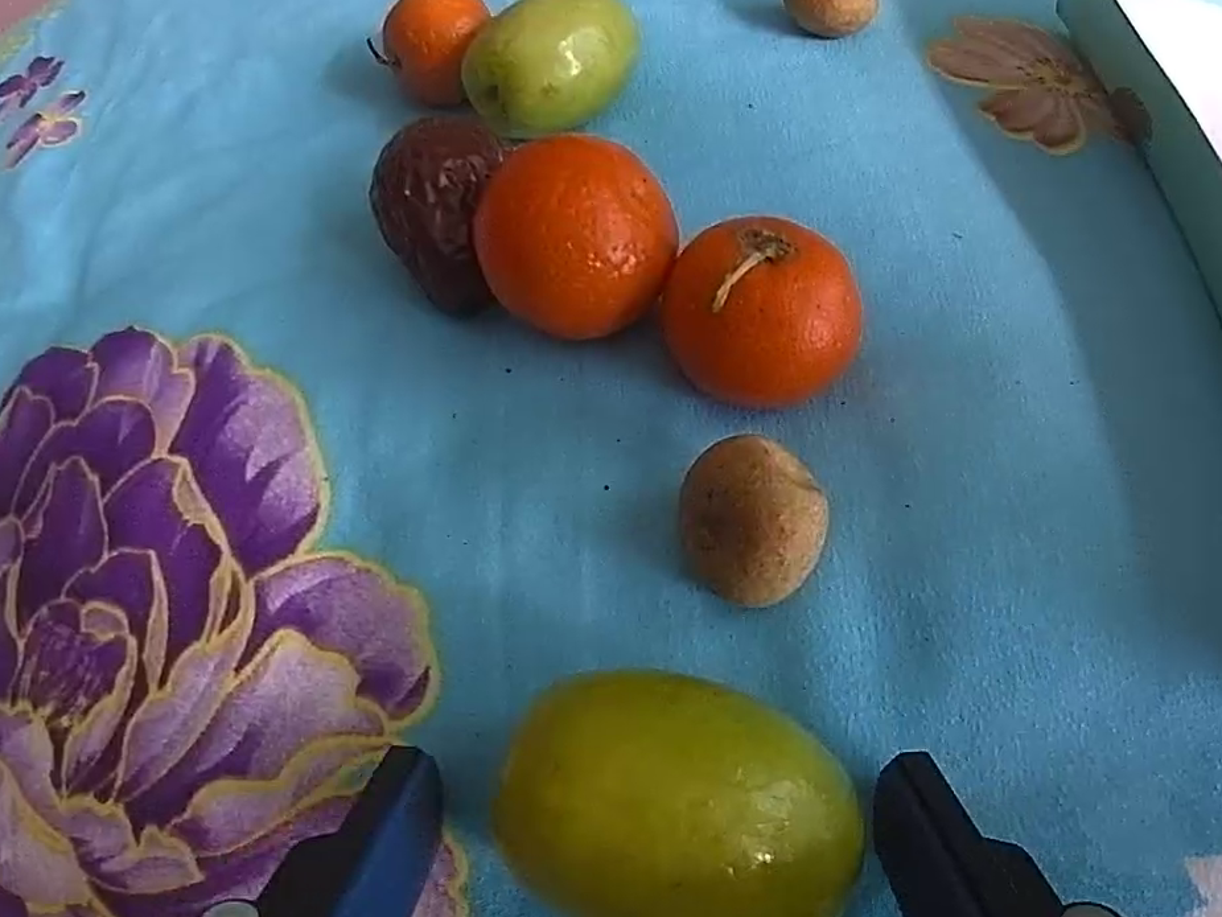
(1) To grasp the small brown fruit at (751, 500), what opening width is needed? (in centimetres)
Solution: 2.4 cm
(2) distance camera the small brown fruit at (751, 500)
(in centimetres)
Solution: 12.0 cm
(3) Estimate, in the real 3D scene, the distance from the blue cloth at (1058, 595) to the large green fruit at (662, 810). (in centimetres)
Solution: 8.1 cm
(4) Where along the depth axis is the large green fruit at (662, 810), counting from the camera? (in centimetres)
Solution: 8.9 cm
